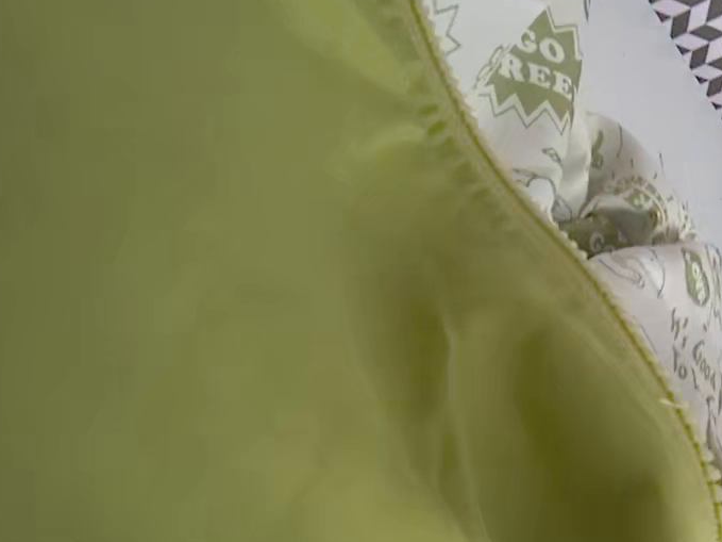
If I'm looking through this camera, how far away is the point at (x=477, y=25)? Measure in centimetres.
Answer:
24.7 cm
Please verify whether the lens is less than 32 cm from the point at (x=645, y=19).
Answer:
No
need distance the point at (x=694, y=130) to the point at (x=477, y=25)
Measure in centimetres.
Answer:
51.5 cm
